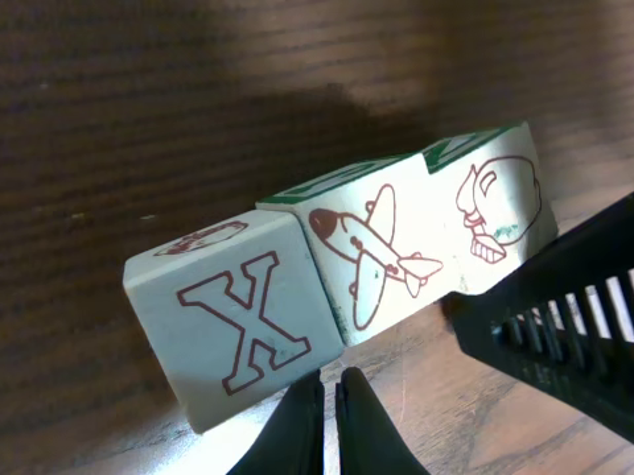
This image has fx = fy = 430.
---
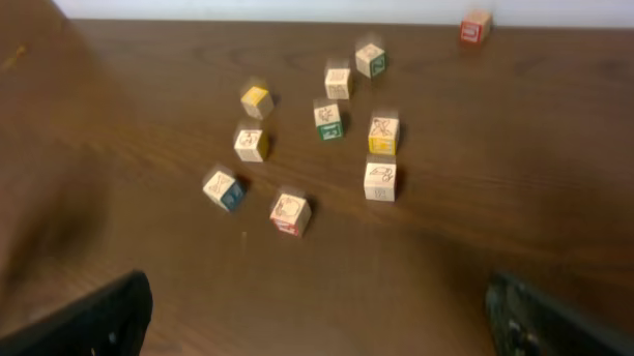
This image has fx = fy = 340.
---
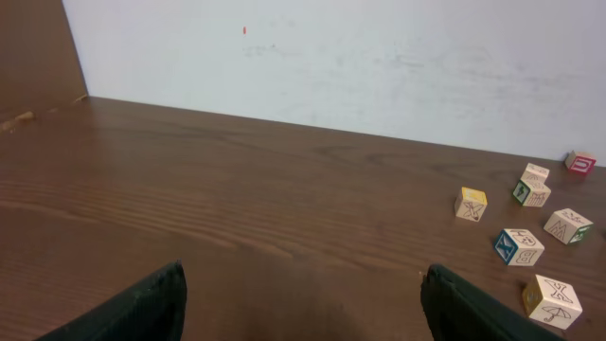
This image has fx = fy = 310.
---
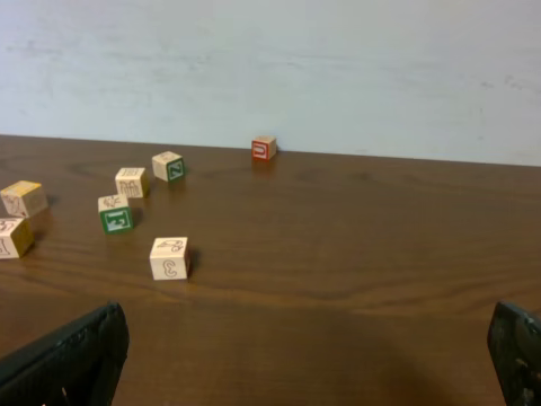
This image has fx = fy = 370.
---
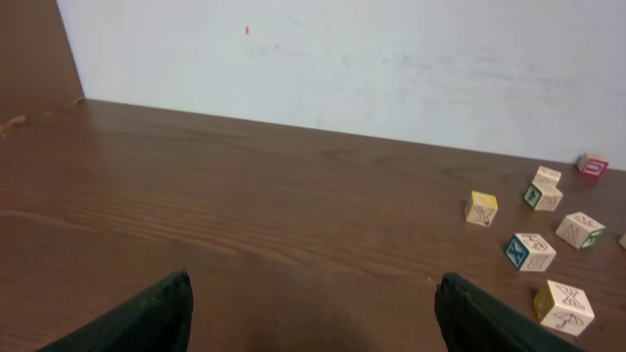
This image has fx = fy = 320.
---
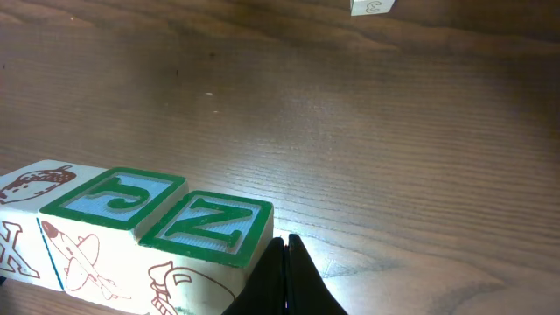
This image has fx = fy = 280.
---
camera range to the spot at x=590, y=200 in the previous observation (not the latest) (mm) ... 483
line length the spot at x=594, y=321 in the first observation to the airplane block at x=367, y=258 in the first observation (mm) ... 56
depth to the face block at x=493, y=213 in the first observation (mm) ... 95
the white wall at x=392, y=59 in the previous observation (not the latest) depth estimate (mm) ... 544
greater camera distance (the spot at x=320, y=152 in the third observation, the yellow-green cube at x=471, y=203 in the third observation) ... spot at x=320, y=152 in the third observation
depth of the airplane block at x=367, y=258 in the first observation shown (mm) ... 84
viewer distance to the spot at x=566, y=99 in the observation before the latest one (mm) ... 539
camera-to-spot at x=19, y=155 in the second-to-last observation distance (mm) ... 454
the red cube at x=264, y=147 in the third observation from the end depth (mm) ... 566
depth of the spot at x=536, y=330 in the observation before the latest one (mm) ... 61
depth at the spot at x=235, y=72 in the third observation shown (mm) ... 595
